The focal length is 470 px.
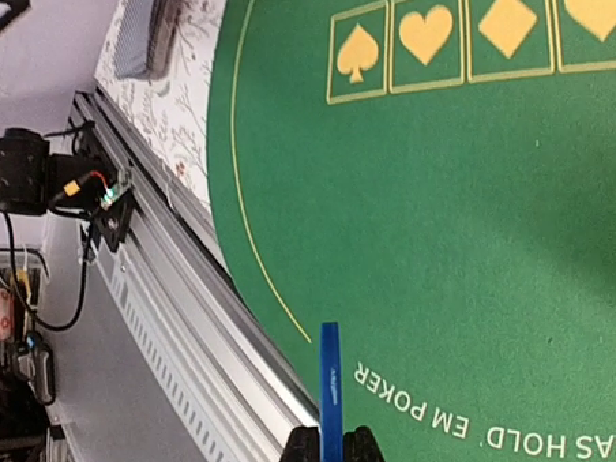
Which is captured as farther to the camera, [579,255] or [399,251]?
[399,251]

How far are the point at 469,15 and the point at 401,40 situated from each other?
0.041 metres

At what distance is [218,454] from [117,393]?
202mm

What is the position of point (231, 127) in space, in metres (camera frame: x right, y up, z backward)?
(-0.057, 0.075, -0.332)

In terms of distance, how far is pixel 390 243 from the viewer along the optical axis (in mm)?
233

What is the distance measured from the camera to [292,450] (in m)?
0.083

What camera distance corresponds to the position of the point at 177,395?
0.381 metres

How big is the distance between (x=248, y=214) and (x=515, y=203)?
0.181 meters

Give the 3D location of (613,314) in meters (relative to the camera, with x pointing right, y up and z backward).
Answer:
(0.121, -0.035, -0.155)

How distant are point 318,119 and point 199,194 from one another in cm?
13.5

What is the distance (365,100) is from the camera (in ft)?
0.805

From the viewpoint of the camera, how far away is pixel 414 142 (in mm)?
224

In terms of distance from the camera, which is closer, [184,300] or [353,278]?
[353,278]

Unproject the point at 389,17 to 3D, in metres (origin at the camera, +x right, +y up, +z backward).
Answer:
(0.044, 0.118, -0.235)

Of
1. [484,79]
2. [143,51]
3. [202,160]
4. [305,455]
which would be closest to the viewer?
[305,455]

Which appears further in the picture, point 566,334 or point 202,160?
point 202,160

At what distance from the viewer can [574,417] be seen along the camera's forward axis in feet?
0.534

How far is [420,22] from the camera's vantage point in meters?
0.221

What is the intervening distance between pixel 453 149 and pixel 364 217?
61 millimetres

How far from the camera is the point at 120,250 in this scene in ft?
1.521

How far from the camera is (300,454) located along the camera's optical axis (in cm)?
8.1

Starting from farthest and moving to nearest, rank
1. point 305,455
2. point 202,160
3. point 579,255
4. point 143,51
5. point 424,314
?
point 143,51 > point 202,160 > point 424,314 > point 579,255 > point 305,455

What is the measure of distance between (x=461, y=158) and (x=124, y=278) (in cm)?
37.3
